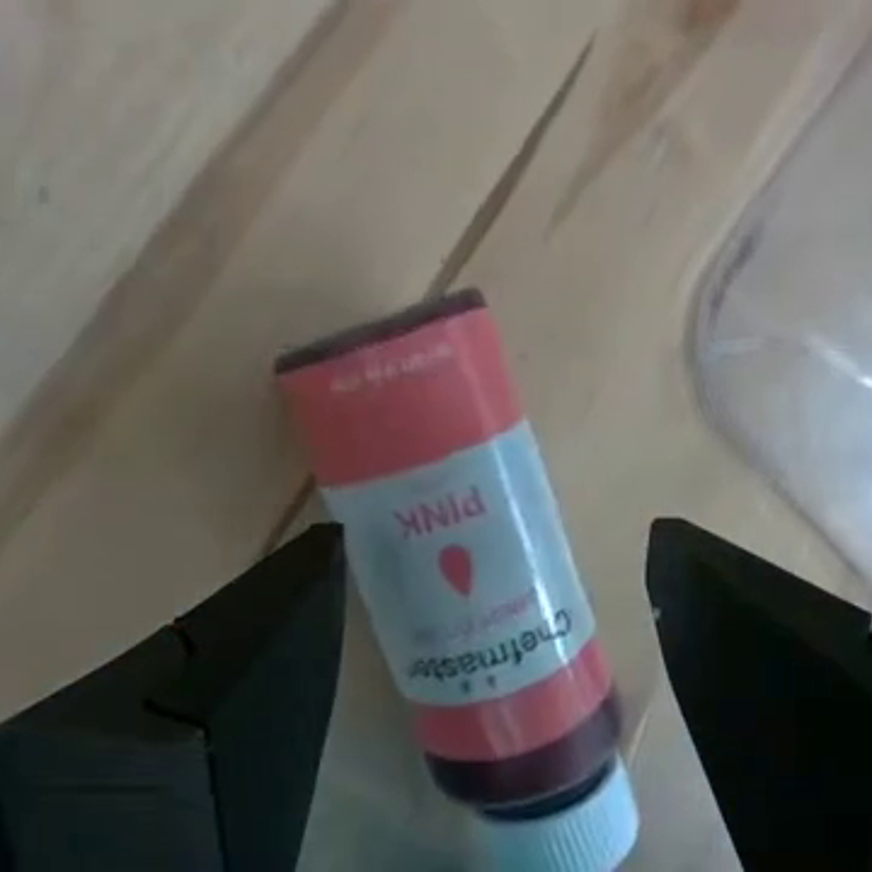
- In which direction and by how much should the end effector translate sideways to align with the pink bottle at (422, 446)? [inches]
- 0.5in to the left or so.
